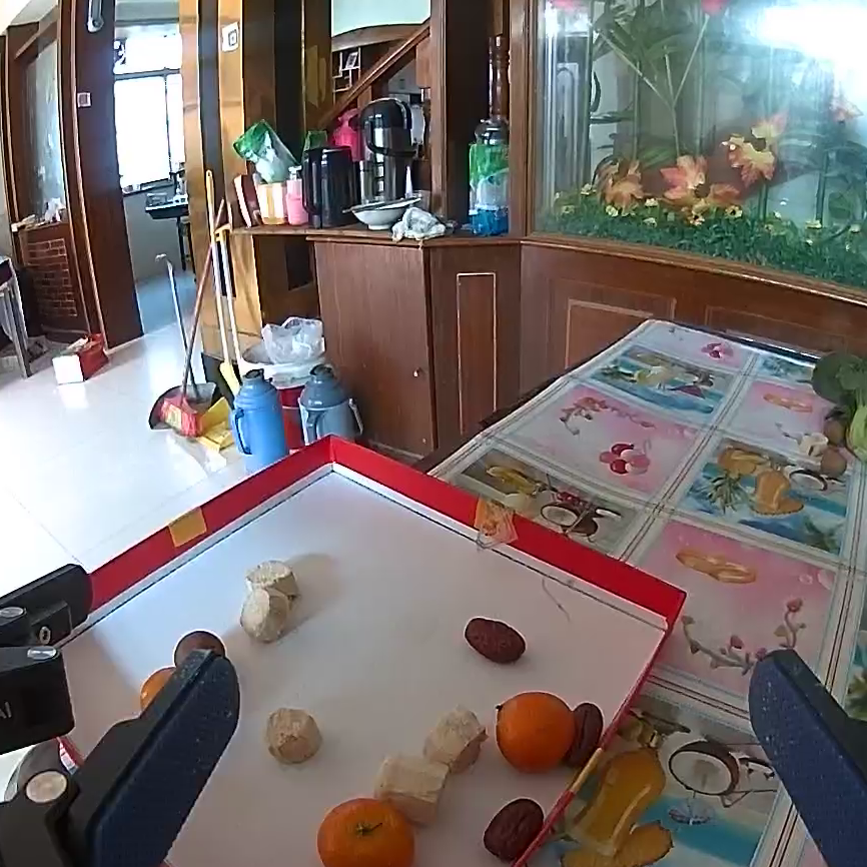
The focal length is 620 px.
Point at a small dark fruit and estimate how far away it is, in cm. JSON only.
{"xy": [492, 640], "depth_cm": 29.1}
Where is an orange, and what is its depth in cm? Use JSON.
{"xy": [363, 839], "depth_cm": 18.4}
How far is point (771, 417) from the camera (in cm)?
55.2
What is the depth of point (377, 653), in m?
0.293
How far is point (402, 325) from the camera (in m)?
1.608
